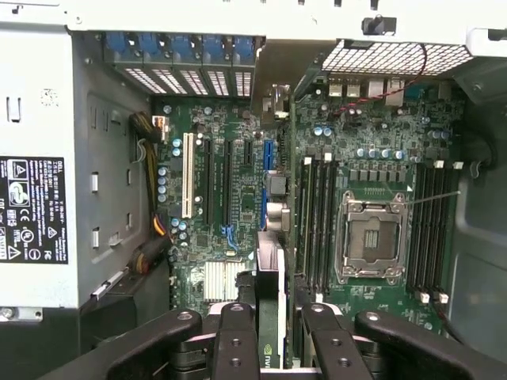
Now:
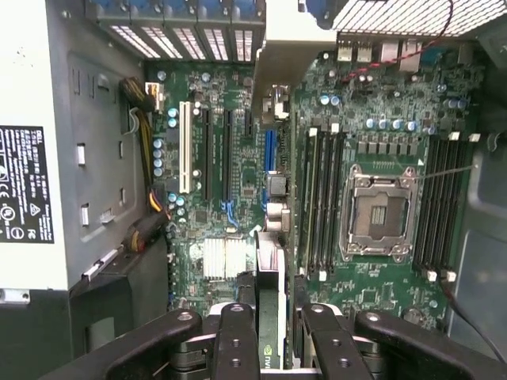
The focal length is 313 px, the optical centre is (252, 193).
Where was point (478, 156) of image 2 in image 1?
[463, 182]
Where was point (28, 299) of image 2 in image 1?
[40, 317]
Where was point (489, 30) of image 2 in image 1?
[462, 71]
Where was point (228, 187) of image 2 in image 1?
[228, 212]
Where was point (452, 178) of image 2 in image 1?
[440, 203]
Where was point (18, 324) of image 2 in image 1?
[30, 341]
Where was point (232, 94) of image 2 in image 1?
[232, 126]
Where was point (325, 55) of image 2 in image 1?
[318, 91]
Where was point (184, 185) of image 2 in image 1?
[187, 210]
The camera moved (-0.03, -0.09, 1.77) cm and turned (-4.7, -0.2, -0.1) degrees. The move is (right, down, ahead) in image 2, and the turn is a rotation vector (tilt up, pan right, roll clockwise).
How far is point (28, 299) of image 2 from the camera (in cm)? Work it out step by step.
Same point in image 1: (40, 317)
Lens distortion: small
With the camera's turn undone = (40, 317) rotated by (4.7, 0.2, 0.1) degrees = (47, 288)
Parallax in x = 47 − 28 = 19 px
Pixels from centre = 47 − 252 = -205 px
Depth = (focal length × move right − pixels from centre × move ahead) / parallax = (313 × (-0.03) − (-205) × 1.77) / 19 = (-9.39 − (-362.85)) / 19 = 353.46 / 19 = 18.6 cm
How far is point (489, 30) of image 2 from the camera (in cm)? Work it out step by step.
Same point in image 1: (462, 71)
Lens distortion: small
With the camera's turn undone = (462, 71) rotated by (4.7, 0.2, 0.1) degrees = (472, 40)
Parallax in x = 472 − 489 = -17 px
Pixels from centre = 472 − 252 = 220 px
Depth = (focal length × move right − pixels from centre × move ahead) / parallax = (313 × (-0.03) − 220 × 1.77) / (-17) = (-9.39 − 389.4) / (-17) = -398.79 / (-17) = 23.5 cm
